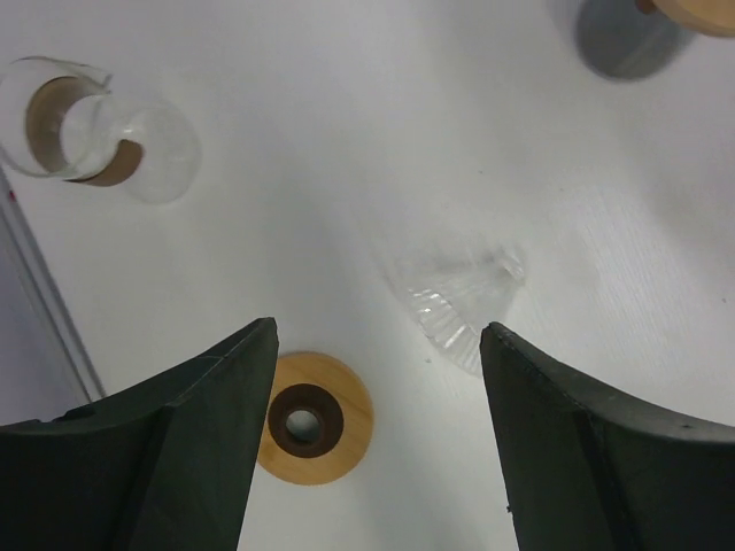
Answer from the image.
[INFO] Euclidean distance the point at (358,185) to the point at (392,63) (cm): 10.7
[INFO] direct distance the point at (528,231)–the point at (563,188) (cm): 4.6
[INFO] measured depth of the point at (625,84) (cm): 36.9
[INFO] depth at the point at (164,254) (cm): 40.8
[INFO] depth reading for the point at (358,185) (cm): 39.1
[INFO] range to the point at (563,188) (cm): 37.9
[INFO] the point at (392,63) depth from viewpoint (cm): 38.1
[INFO] distance from the point at (625,84) to the point at (703,63) (cm): 6.3
